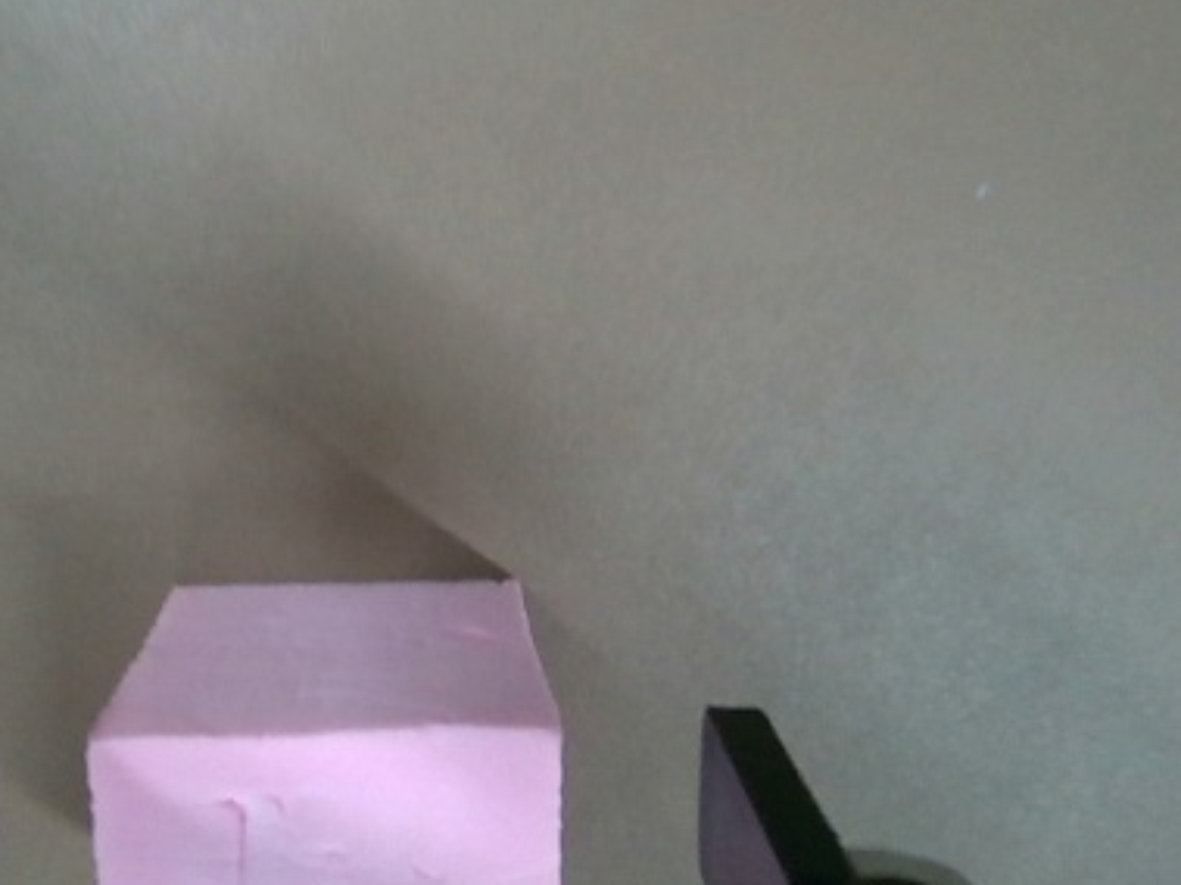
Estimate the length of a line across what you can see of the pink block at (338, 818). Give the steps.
Real span ≈ 6.0 cm
Edge pixels: (95, 818), (559, 818)
Span in the image = 559 - 95 = 464 px
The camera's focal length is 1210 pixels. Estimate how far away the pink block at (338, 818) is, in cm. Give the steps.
Distance from the camera = focal length · real span / span in the image = 1210 · 6.0 / 464 = 15.6 cm
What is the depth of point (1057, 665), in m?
0.222
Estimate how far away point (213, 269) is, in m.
0.211
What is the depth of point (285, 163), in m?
0.209
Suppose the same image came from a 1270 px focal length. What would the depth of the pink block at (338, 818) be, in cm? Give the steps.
Distance from the camera = focal length · real span / span in the image = 1270 · 6.0 / 464 = 16.4 cm
